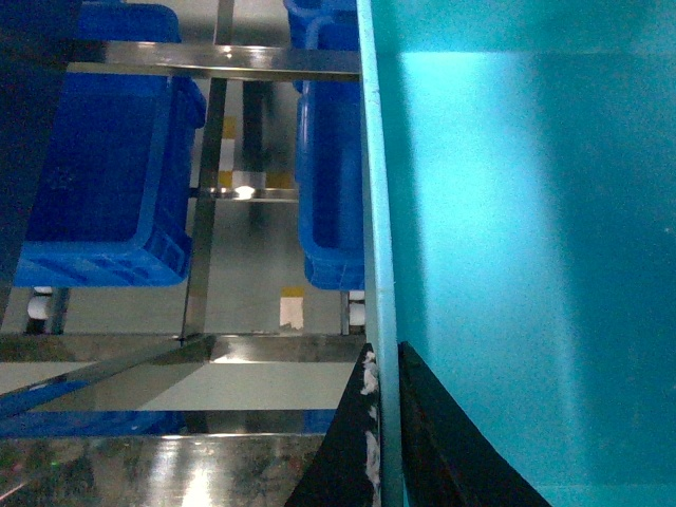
<question>How far off is the bin seen at (528, 211) from whoever took this picture? (in mm) Tell me briefly.</question>
<answer>Roughly 203mm from the viewpoint.</answer>
<question>what is distance of the point at (550, 43) to the camera
(in mm) Tell me briefly.</question>
<answer>Approximately 228mm.</answer>
<question>What's the 3D distance the bin seen at (528, 211) to the point at (352, 267)? (in mm) Tell me briefly.</question>
<answer>Looks like 267mm.</answer>
<question>What distance separates the point at (525, 198) from the camera? (in mm) Tell me briefly.</question>
<answer>Estimated at 205mm.</answer>
<question>How much further from the camera does the point at (352, 267) appear to be than the point at (524, 362)? (in mm) Tell me briefly.</question>
<answer>Close to 272mm.</answer>
<question>I'm checking: the point at (381, 429) further than 200mm from the camera?</question>
<answer>Nope</answer>
<question>The point at (437, 318) — depth? (in mm) Answer in a sentence.</question>
<answer>Its depth is about 187mm.</answer>
